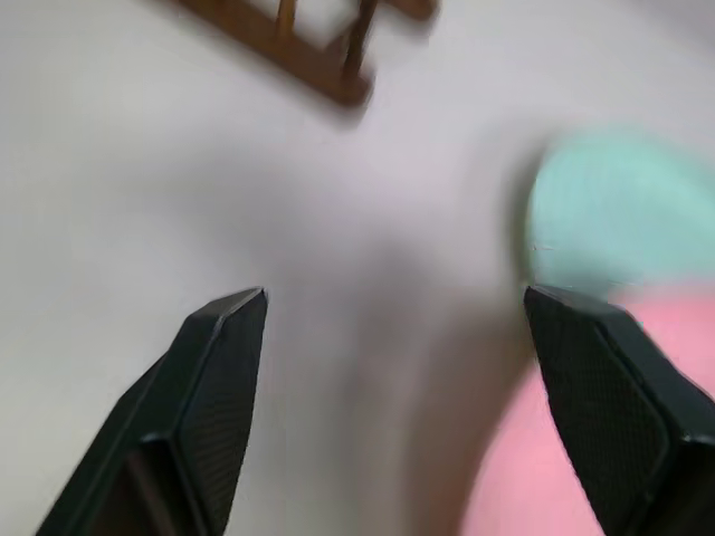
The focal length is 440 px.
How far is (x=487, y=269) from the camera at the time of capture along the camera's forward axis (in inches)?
8.24

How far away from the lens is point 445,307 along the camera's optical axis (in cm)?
19.3

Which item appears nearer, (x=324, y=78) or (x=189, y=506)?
(x=189, y=506)

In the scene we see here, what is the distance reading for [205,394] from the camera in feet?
0.208

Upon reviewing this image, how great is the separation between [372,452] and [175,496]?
0.339 feet

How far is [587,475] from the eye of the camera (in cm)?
7.3

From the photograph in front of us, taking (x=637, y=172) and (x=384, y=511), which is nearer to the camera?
(x=384, y=511)

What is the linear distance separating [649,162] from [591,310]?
247mm

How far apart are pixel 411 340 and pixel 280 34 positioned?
6.33 inches

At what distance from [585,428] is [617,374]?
0.044 ft

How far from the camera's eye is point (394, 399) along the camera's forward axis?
0.166 meters

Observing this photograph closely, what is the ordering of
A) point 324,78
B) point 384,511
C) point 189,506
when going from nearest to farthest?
point 189,506
point 384,511
point 324,78

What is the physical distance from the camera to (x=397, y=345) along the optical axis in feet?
0.583

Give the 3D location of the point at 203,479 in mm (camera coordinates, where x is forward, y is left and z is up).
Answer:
(63, 21, -30)

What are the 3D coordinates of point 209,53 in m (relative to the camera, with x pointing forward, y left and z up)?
(0.214, 0.070, 0.105)

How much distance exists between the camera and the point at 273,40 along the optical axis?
8.41 inches

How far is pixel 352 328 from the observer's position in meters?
0.175

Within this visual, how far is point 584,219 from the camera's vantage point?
0.784ft

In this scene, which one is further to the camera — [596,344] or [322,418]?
[322,418]

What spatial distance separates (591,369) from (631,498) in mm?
19

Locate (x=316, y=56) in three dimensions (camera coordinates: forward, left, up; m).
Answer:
(0.219, 0.017, 0.106)

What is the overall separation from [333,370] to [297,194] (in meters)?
0.080

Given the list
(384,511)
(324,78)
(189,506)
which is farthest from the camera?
(324,78)
